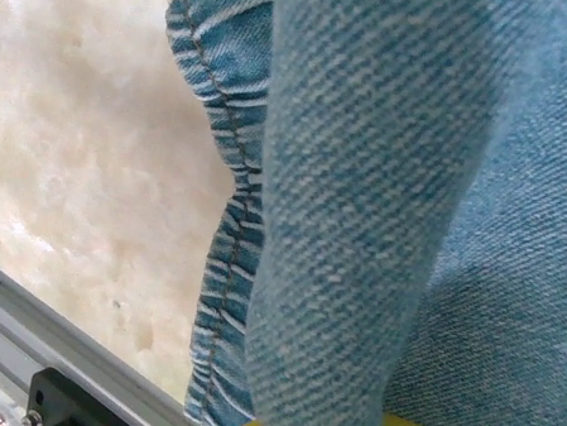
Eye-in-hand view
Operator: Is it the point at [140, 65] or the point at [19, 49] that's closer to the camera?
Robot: The point at [140, 65].
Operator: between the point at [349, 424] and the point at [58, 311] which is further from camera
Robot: The point at [58, 311].
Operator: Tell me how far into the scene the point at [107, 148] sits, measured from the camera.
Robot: 0.253 meters.
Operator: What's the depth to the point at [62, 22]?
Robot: 0.256 meters.
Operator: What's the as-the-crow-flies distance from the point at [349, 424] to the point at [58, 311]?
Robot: 0.275 meters.
